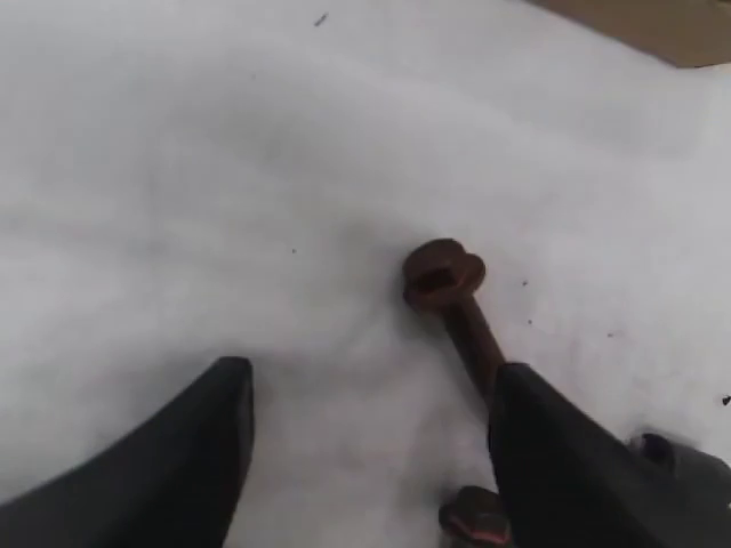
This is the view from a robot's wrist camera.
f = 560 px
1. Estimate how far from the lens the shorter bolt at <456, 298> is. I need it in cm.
13.8
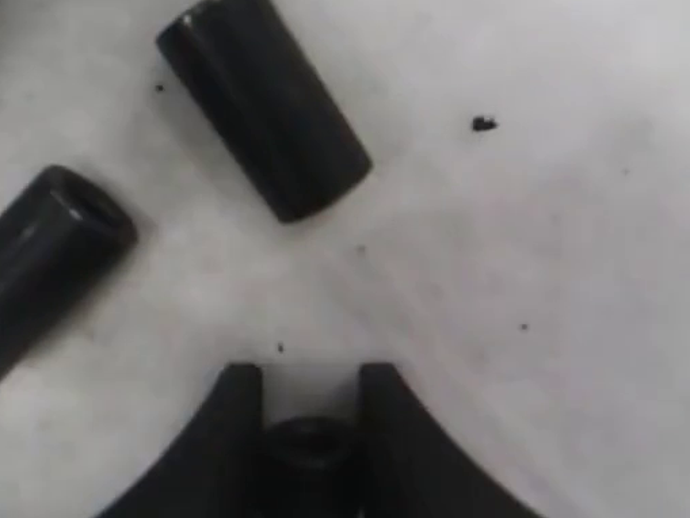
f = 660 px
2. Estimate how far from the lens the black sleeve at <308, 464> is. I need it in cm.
10.0
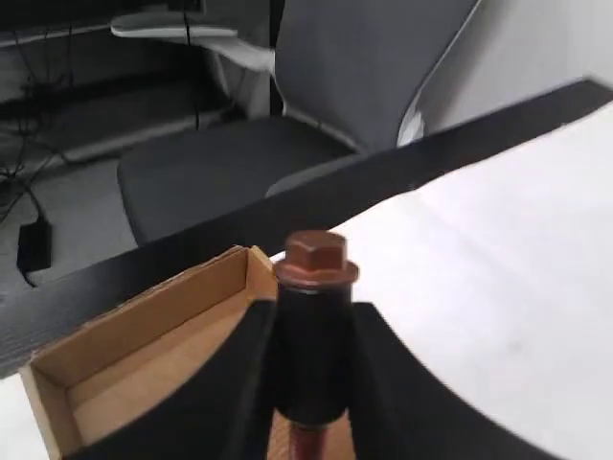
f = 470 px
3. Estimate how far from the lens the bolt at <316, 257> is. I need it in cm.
10.7
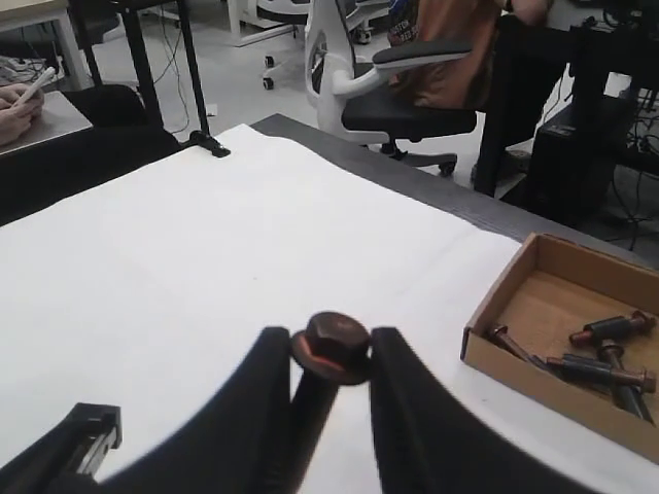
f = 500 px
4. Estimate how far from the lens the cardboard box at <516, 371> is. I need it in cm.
38.4
